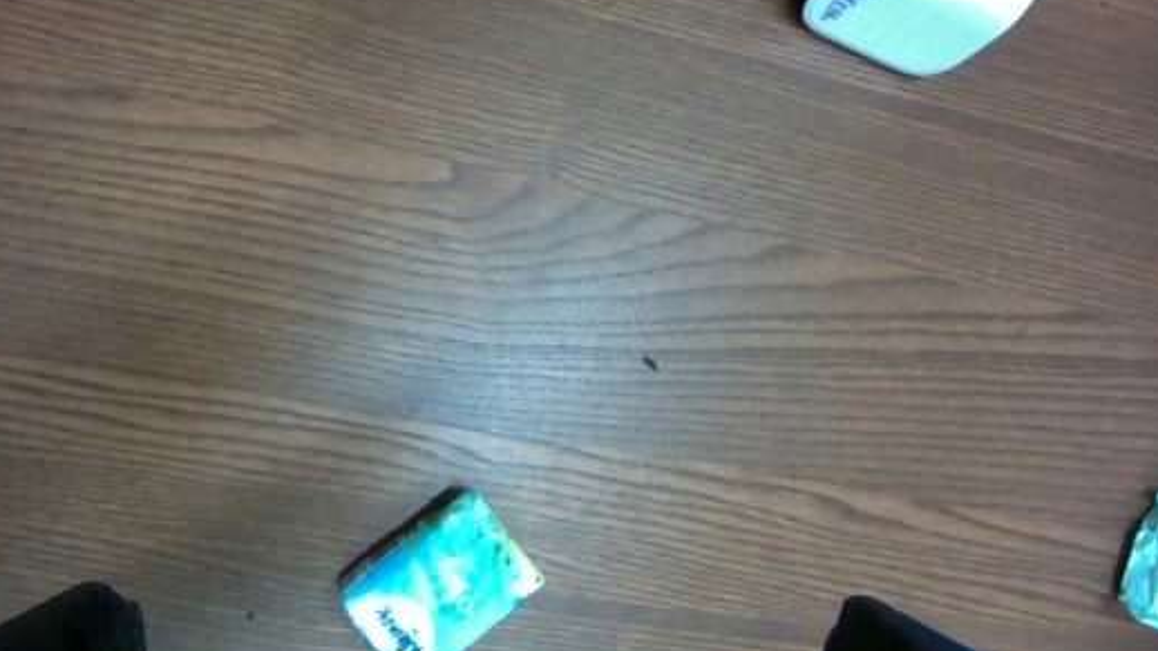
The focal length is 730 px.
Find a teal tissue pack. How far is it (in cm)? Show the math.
Location: (437, 589)
Endpoints: (367, 641), (506, 535)
Size in the image = √((506 - 367)² + (641 - 535)²) = 175 px
Physical size ≈ 7.3 cm
Depth = focal length · physical size / size in the image = 730 · 7.3 / 175 = 30.5 cm
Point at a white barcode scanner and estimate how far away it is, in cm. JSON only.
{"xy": [913, 14], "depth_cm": 34.3}
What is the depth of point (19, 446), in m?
0.308
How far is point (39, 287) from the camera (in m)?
0.311
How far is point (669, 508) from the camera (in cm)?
35.7
